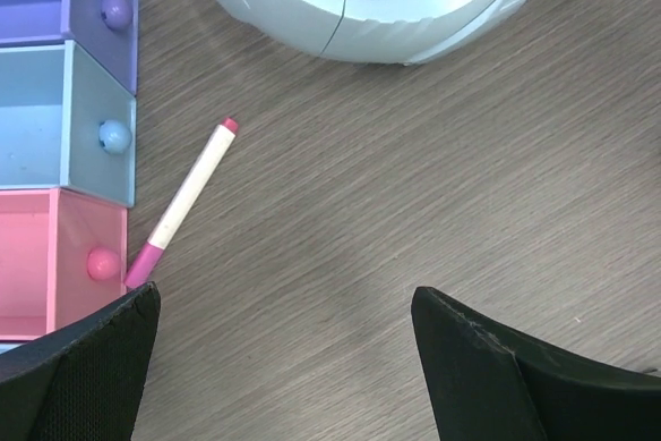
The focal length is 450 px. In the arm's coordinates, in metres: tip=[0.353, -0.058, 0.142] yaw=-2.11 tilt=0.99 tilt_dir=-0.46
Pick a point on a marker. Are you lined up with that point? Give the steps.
Marker: pixel (222, 138)
Spot straight below the gripper: (315, 289)
Error right in the picture ≈ -0.057 m
Error up in the picture ≈ 0.093 m
Picture right, in the arm's axes = (cos(yaw), sin(yaw)) = (cos(-2.11), sin(-2.11)) = (-0.513, -0.858)
Picture up, in the arm's axes = (-sin(yaw), cos(yaw)) = (0.858, -0.513)
Move = error right × picture right + error up × picture up = -0.057 × (-0.513, -0.858) + 0.093 × (0.858, -0.513) = (0.109, 0.001) m
New position = tip + move = (0.353, -0.058) + (0.109, 0.001) = (0.462, -0.057) m
Length of the move = √(0.109² + 0.001²) = 0.109 m
Lined up (within 0.02 m)? 0.109 ≥ 0.02, so no
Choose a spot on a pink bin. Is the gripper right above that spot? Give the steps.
Pink bin: pixel (31, 261)
Spot straight below the gripper: (315, 289)
Error right in the picture ≈ -0.183 m
Error up in the picture ≈ 0.018 m
Picture right, in the arm's axes = (cos(yaw), sin(yaw)) = (cos(-2.11), sin(-2.11)) = (-0.513, -0.858)
Picture up, in the arm's axes = (-sin(yaw), cos(yaw)) = (0.858, -0.513)
Move = error right × picture right + error up × picture up = -0.183 × (-0.513, -0.858) + 0.018 × (0.858, -0.513) = (0.109, 0.148) m
New position = tip + move = (0.353, -0.058) + (0.109, 0.148) = (0.462, 0.090) m
Length of the move = √(0.109² + 0.148²) = 0.184 m
Lined up (within 0.02 m)? 0.184 ≥ 0.02, so no
